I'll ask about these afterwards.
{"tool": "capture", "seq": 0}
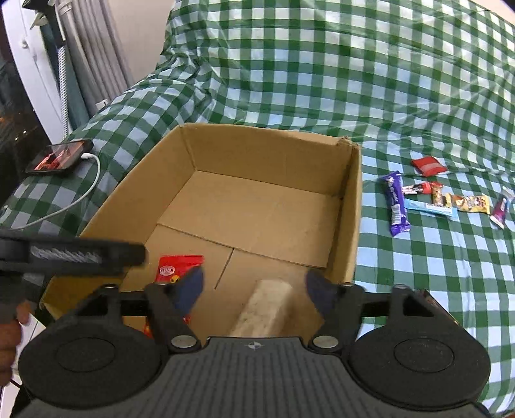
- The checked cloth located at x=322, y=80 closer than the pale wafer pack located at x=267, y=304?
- No
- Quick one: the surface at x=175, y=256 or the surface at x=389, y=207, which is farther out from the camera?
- The surface at x=389, y=207
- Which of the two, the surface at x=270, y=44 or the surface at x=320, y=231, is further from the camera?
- The surface at x=270, y=44
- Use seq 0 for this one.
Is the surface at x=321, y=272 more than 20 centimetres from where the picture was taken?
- Yes
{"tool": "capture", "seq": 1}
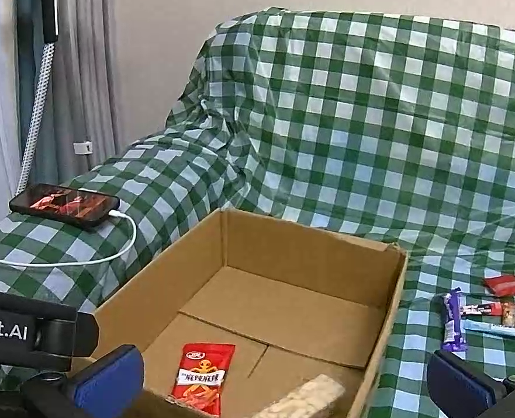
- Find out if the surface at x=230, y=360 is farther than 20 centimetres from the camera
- Yes
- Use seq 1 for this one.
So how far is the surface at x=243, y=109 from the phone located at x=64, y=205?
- Around 46.2 centimetres
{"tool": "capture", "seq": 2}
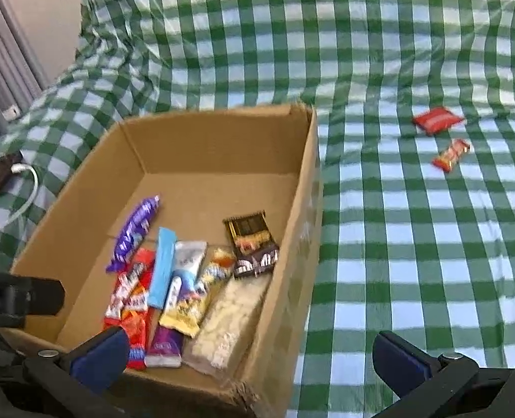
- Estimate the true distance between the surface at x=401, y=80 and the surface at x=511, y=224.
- Around 34.4 centimetres
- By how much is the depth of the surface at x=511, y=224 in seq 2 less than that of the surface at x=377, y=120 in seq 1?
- 42.6 centimetres
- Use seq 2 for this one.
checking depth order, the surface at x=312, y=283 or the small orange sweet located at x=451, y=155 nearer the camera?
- The surface at x=312, y=283
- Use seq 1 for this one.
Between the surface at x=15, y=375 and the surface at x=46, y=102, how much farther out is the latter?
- Around 54.3 centimetres
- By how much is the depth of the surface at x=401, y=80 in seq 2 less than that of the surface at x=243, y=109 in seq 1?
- 28.0 centimetres
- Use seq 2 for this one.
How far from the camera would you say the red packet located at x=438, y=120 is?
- Around 55.4 centimetres
